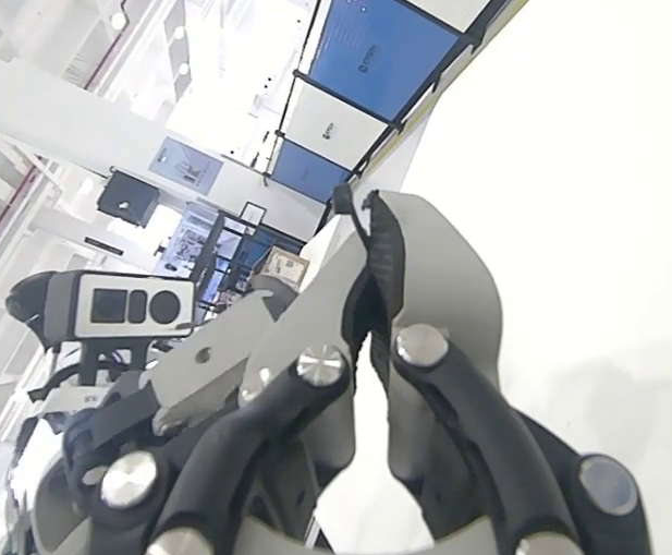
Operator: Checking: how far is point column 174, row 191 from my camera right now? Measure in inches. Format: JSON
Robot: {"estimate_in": 190.5}
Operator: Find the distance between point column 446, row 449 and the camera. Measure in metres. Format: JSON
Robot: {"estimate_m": 0.083}
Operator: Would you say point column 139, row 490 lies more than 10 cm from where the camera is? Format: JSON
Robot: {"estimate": false}
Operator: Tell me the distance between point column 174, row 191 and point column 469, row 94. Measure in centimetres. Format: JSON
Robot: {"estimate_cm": 461.2}
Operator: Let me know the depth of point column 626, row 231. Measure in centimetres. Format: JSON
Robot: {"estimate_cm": 23.1}
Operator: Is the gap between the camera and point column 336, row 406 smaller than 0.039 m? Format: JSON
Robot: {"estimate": false}
